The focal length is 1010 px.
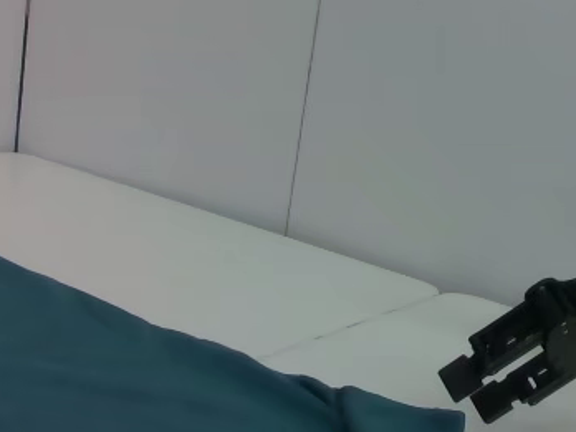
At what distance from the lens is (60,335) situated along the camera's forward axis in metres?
0.67

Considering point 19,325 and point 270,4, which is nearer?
point 19,325

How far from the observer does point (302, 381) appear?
0.64 m

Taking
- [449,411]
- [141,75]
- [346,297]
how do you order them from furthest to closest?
[141,75] > [346,297] > [449,411]

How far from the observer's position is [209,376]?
63.7 cm

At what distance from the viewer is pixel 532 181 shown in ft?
2.96

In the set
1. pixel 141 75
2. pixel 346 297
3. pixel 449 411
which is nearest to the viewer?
pixel 449 411

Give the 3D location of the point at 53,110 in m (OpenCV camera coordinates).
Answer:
(-0.275, -0.125, 1.209)

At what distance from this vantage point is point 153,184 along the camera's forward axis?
1142 millimetres

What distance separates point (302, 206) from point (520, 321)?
1.596ft

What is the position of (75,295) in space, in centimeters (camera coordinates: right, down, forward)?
(-15.3, 5.7, 73.8)

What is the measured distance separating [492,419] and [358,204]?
17.08 inches

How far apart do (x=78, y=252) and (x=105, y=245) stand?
39 mm

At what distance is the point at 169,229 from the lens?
1.00 meters

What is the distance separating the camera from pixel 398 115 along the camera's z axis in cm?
96.8

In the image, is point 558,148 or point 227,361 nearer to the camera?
point 227,361

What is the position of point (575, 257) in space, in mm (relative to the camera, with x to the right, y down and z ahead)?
(255, 37, 886)

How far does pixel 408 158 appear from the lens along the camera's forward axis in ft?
3.17

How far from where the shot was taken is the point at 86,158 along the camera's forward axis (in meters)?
1.19

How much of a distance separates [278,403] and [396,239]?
39.9 cm

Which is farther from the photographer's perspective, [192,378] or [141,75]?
[141,75]

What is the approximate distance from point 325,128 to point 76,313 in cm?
38.9

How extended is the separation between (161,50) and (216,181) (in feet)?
0.52
